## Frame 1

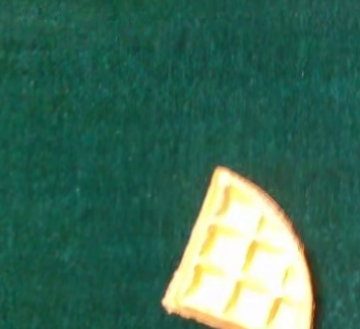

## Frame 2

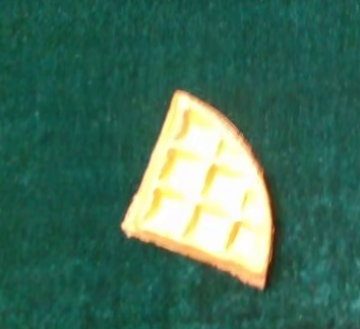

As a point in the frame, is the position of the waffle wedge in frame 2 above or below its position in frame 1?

Above.

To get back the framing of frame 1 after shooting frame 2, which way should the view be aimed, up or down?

Up.

